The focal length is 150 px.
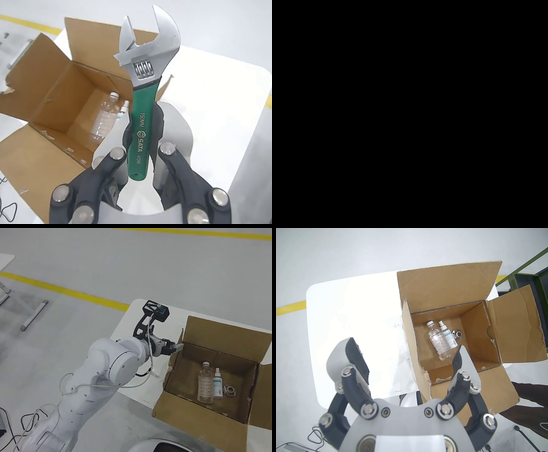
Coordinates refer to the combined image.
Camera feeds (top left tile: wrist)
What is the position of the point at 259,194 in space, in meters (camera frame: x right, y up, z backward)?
(0.711, -0.476, -0.788)

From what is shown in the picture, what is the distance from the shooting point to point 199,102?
1.581 feet

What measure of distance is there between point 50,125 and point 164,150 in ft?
1.714

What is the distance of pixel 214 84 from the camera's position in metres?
0.486

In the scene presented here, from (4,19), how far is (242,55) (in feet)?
11.583

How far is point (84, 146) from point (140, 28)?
1408 mm

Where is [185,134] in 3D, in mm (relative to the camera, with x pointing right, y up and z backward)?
(31, -14, -94)

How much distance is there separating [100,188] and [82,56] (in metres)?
0.456

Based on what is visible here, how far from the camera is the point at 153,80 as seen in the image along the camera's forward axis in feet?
0.358

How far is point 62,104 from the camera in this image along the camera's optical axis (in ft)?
1.717

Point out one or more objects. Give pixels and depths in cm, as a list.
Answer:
- green-handled adjustable wrench [144,95]: 11.5 cm

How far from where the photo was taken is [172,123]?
99 millimetres

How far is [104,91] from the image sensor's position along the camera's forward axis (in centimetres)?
60.4

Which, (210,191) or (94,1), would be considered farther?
(94,1)

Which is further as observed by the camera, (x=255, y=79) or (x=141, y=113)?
(x=255, y=79)

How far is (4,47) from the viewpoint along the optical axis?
84.23 inches

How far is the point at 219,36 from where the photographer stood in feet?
4.059

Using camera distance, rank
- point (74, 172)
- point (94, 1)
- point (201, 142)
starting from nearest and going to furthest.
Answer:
point (74, 172)
point (201, 142)
point (94, 1)
